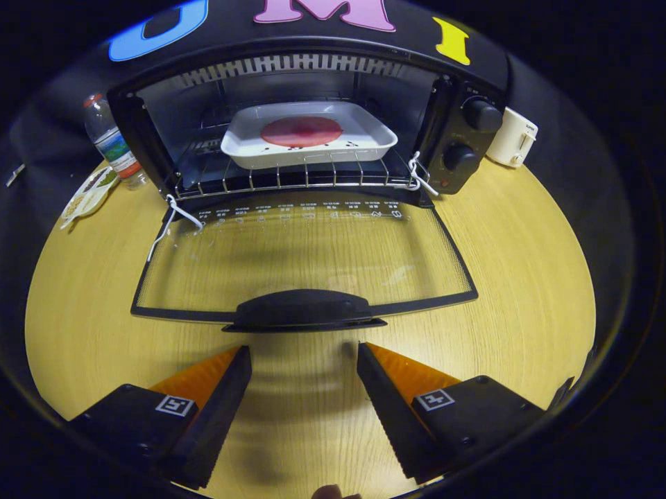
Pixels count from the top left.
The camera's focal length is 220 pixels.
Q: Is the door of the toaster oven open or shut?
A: The toaster oven's door is open, folded down toward the camera.
Q: Tell me how far into the scene the spot at (370, 232) sits, measured from the camera. Give it in cm.
A: 21.3 centimetres
Q: Compare the spot at (118, 229) with the spot at pixel (303, 310): which one is closer to the camera?
A: the spot at pixel (303, 310)
Q: Distance from the spot at (211, 220) to the spot at (349, 403)? Give it in cm.
A: 23.1 centimetres
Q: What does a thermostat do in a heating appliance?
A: It regulates the temperature.
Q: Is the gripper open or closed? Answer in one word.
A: Open
Q: what depth is the spot at (350, 235) at
Give it in cm.
A: 20.8 centimetres
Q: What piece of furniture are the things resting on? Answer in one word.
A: Table
